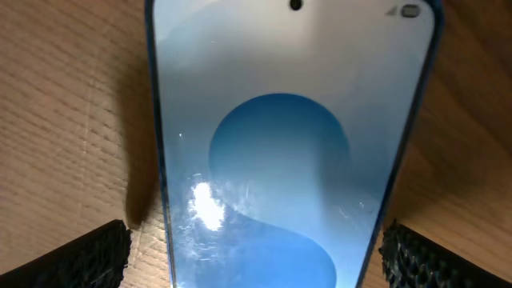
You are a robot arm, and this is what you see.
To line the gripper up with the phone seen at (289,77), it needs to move 0.4 in to the right.
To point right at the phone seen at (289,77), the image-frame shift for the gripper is up.
